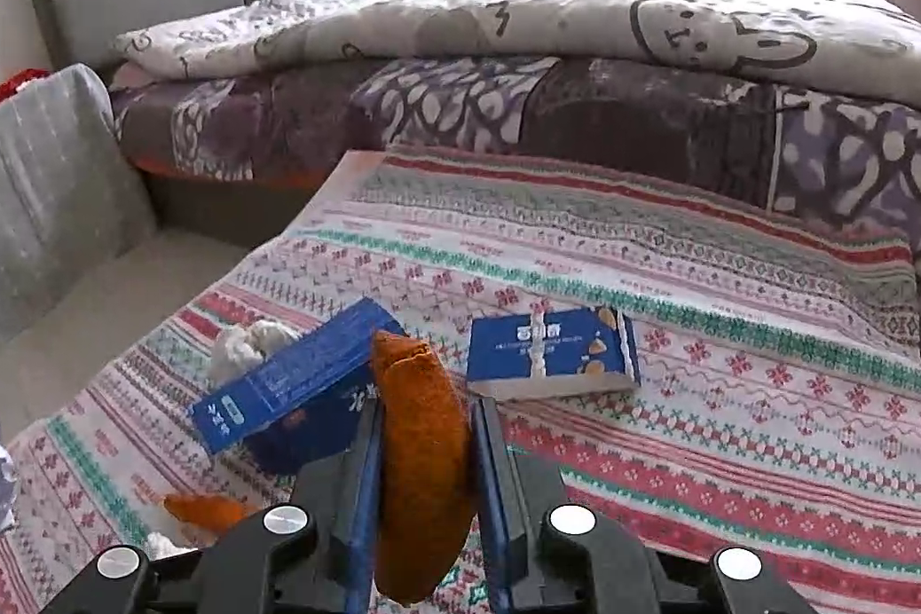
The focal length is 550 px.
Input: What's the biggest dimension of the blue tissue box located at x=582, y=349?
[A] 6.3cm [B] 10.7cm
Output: B
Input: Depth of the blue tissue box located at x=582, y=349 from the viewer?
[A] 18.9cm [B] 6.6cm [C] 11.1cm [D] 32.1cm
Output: D
